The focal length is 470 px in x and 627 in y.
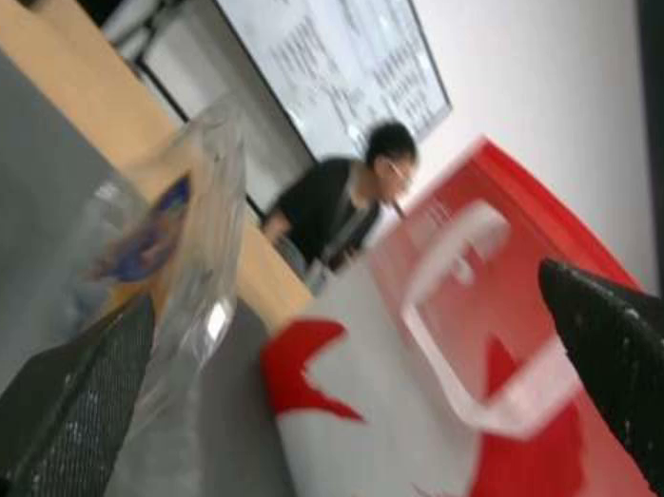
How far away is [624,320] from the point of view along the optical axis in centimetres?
9.2

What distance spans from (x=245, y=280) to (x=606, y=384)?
524mm

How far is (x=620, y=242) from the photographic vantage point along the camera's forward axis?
4026mm

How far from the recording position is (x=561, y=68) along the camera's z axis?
3.187m

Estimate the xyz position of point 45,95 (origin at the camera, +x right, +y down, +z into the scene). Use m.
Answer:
(-0.241, -0.097, 0.372)

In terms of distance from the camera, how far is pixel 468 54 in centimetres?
296.3

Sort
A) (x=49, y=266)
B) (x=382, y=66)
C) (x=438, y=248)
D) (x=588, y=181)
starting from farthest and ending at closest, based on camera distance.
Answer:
(x=588, y=181) > (x=382, y=66) > (x=438, y=248) > (x=49, y=266)

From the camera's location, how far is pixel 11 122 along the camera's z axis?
30.9 cm

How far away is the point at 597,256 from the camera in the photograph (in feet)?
1.095

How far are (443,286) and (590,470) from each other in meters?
0.141

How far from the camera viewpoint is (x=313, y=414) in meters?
0.417

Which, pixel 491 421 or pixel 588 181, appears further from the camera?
pixel 588 181

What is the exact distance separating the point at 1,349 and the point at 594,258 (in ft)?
1.196

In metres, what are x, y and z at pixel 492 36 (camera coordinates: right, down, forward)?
(1.006, -1.002, 2.961)

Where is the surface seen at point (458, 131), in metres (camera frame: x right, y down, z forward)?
(0.853, -0.591, 3.167)

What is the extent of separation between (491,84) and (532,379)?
3.070 meters

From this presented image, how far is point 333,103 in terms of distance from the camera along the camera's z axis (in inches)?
113.18

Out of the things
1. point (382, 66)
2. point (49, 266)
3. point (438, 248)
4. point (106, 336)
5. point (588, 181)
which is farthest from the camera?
point (588, 181)

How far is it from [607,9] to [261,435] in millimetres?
3510

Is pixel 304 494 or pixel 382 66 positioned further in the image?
pixel 382 66

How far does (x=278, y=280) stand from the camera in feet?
2.429

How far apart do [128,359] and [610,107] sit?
3.982 m

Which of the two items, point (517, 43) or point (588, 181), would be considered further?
point (588, 181)
